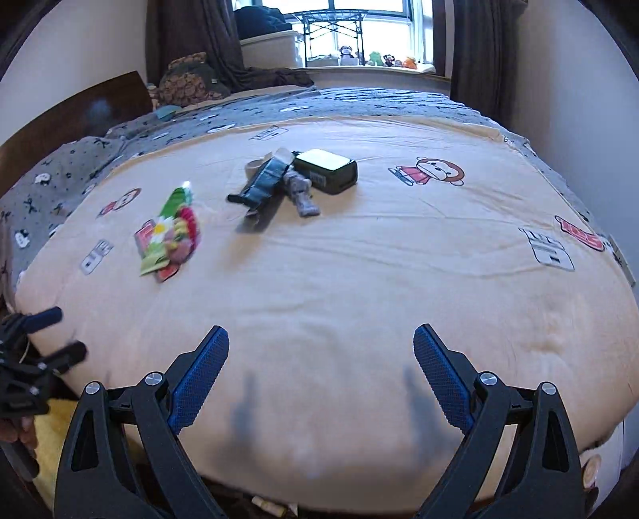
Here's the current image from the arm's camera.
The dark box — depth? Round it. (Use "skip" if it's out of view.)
Roughly 0.27 m.

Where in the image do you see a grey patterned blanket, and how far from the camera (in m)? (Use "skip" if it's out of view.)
(360, 104), 0.62 m

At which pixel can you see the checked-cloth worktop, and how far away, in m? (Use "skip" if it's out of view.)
skip

